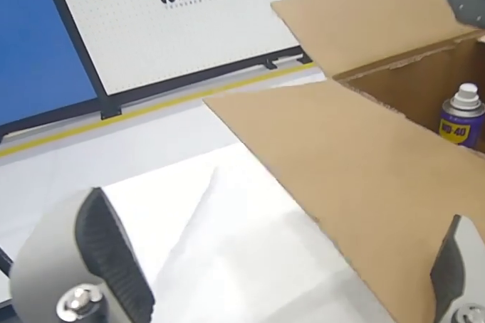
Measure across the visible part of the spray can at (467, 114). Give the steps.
Physical span ~ 4.4 cm
Edge pixels: (442, 108), (484, 119)
Span in pixels = sqrt((484 - 442)**2 + (119 - 108)**2) = 43 px
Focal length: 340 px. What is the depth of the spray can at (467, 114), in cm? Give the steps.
Distance from the camera = focal length * physical span / span in pixels = 340 * 4.4 / 43 = 34.8 cm
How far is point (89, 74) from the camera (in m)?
2.161
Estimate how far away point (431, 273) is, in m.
0.123
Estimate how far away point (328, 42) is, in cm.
32.9
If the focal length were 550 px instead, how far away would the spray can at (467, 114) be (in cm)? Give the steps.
Distance from the camera = focal length * physical span / span in pixels = 550 * 4.4 / 43 = 56.3 cm
